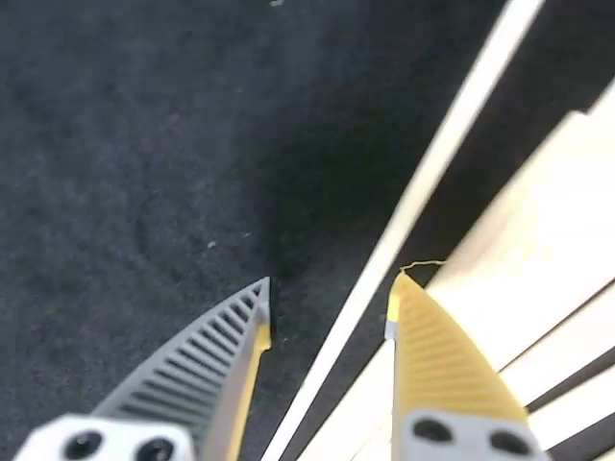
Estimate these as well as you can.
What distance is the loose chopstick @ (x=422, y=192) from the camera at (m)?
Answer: 0.117m
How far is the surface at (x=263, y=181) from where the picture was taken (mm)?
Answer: 114mm
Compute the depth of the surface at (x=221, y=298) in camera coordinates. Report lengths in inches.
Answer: 5.1in
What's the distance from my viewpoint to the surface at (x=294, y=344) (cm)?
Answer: 14.1cm
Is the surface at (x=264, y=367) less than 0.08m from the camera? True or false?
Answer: false
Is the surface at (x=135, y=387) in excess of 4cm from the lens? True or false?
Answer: true
